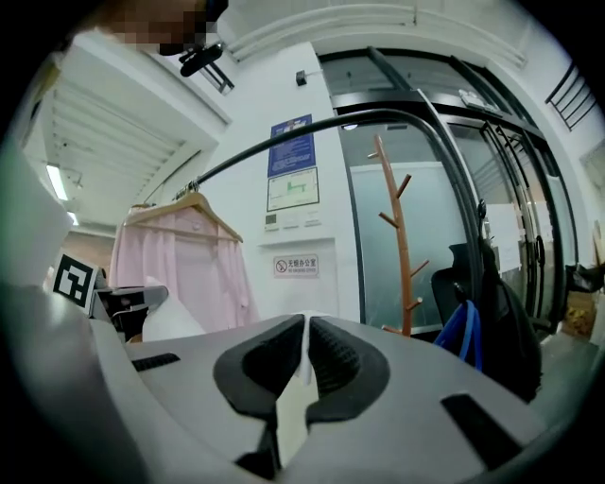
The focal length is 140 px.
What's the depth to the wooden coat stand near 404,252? 44.4 centimetres
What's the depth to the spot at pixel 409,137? 95.2 centimetres
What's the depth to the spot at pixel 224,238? 53.0 centimetres
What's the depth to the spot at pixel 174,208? 34.5 centimetres
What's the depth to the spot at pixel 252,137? 91.5 centimetres
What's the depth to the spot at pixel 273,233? 74.2 centimetres
